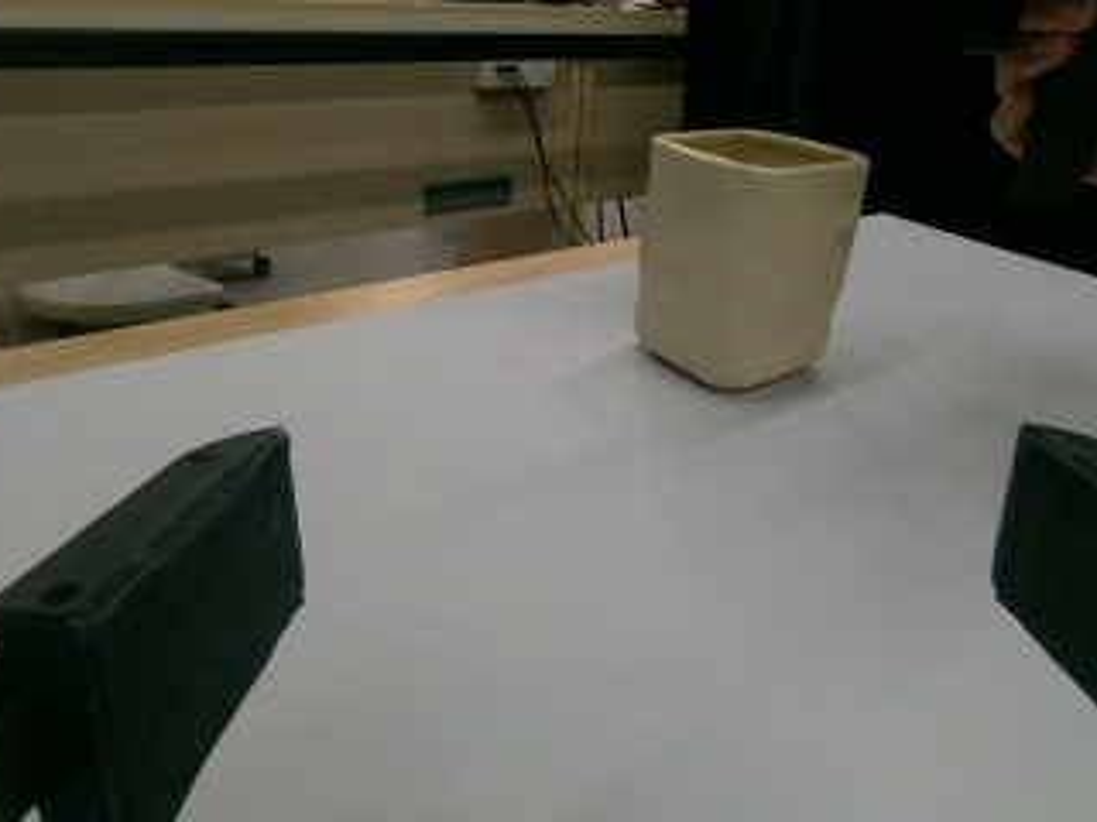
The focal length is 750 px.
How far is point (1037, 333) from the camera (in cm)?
44.8
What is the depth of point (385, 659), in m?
0.214
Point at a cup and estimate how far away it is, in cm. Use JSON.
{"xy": [755, 193], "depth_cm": 30.8}
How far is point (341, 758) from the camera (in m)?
0.186
